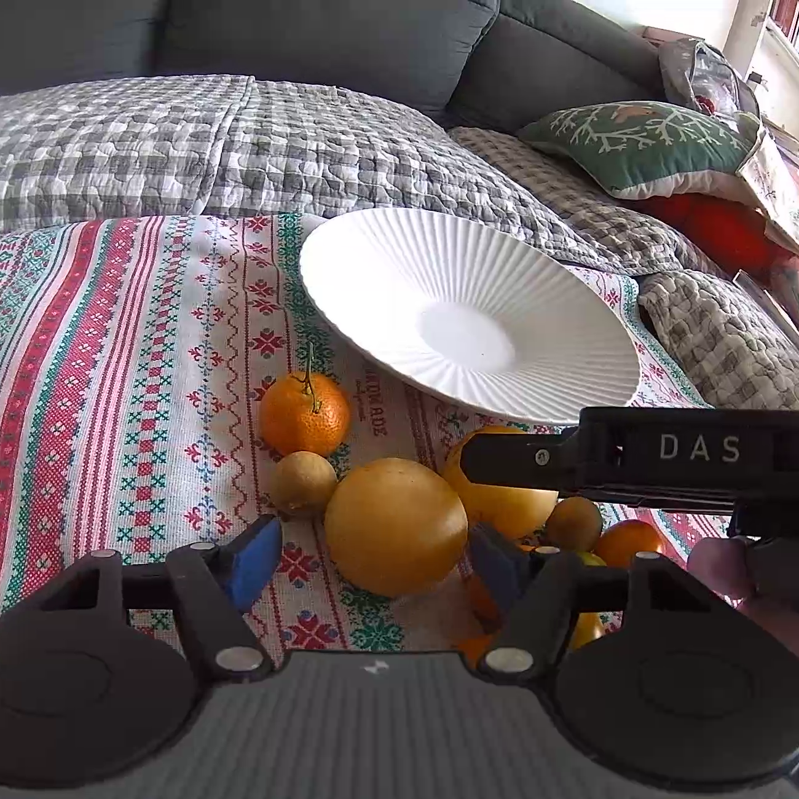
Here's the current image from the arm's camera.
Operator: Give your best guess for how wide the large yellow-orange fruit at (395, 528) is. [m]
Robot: Approximately 0.050 metres.
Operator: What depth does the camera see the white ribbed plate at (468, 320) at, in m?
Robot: Approximately 0.292 metres.
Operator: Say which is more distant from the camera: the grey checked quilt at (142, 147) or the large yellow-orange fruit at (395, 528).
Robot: The grey checked quilt.
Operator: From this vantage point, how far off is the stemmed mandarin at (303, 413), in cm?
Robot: Approximately 17.8 centimetres.
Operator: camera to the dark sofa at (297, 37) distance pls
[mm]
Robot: Approximately 566 millimetres.
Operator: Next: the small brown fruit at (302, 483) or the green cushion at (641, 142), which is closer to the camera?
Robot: The small brown fruit.
